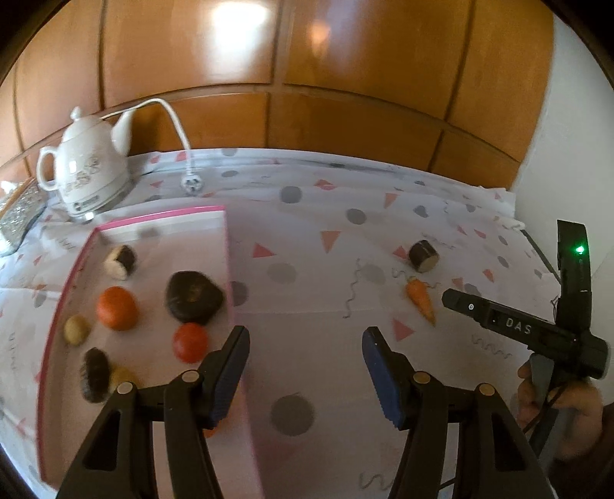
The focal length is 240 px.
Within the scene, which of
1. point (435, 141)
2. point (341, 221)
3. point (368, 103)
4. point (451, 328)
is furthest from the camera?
point (435, 141)

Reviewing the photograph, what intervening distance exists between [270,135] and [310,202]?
198mm

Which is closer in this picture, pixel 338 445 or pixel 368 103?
pixel 338 445

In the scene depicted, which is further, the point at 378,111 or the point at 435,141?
the point at 435,141

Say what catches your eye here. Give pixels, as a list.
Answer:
- pink-rimmed tray (222, 246)

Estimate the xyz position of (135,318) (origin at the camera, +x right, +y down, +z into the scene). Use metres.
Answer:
(-0.145, 0.044, 0.160)

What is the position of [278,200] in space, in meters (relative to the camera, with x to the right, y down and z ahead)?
(-0.038, -0.094, 0.322)

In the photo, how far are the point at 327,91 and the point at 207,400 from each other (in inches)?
18.98

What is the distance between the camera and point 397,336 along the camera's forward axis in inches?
8.00

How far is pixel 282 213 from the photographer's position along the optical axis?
0.306 metres

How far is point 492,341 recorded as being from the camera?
0.206 m

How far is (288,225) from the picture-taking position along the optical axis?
294 millimetres

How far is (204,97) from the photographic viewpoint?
1.076 feet

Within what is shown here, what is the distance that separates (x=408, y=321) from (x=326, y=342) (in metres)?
0.091

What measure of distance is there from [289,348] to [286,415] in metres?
0.056

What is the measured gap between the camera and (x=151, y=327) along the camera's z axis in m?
0.169

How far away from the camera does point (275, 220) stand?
29.5cm

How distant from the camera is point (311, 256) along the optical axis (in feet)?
0.863
